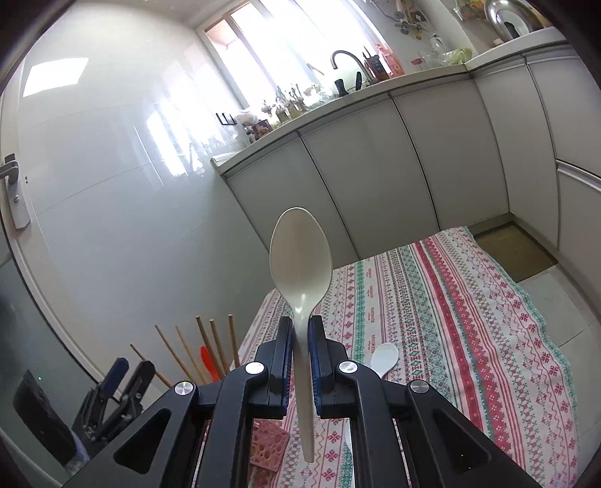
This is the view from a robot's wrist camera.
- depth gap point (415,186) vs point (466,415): 65.6cm
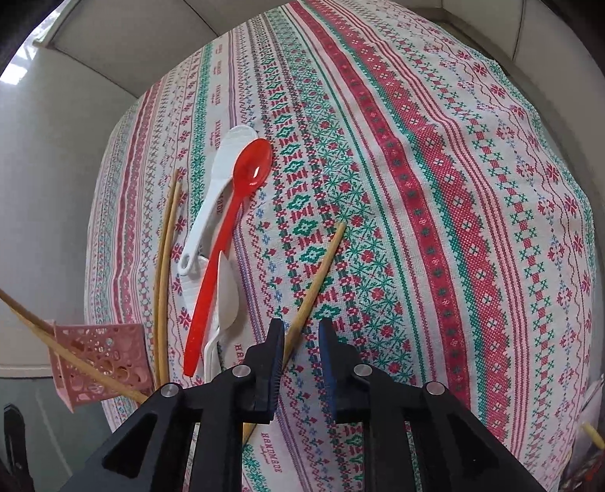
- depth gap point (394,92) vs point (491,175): 3.7cm
